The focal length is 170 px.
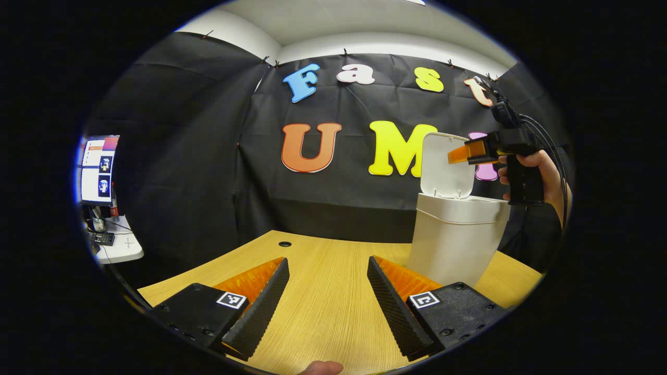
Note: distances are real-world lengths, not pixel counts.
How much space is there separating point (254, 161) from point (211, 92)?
49.2cm

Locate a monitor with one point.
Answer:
[96,169]

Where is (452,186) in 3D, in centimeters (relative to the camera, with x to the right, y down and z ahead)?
(32.7, -1.6, 36.3)

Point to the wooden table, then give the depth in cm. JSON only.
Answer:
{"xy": [323, 307], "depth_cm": 26.1}

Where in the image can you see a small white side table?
[120,250]

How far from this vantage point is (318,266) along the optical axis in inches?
17.09

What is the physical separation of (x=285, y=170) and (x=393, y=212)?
21.10 inches

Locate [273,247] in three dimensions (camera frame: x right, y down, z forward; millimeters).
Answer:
(-203, 220, 531)

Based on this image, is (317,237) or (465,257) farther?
(317,237)

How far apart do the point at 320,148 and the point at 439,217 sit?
24.25 inches

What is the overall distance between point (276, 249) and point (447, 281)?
50.9 cm

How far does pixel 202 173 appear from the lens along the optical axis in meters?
0.564

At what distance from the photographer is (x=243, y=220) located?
0.771m

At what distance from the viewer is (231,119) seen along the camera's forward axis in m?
0.670

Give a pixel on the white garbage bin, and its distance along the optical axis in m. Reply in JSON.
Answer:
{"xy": [452, 245], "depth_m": 0.214}

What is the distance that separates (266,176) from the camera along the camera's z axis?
2.493 ft

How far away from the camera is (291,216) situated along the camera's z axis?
2.456ft

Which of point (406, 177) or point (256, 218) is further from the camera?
point (256, 218)

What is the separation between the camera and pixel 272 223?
2.585 ft

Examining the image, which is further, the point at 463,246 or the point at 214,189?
the point at 214,189

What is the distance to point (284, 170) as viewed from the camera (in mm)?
758
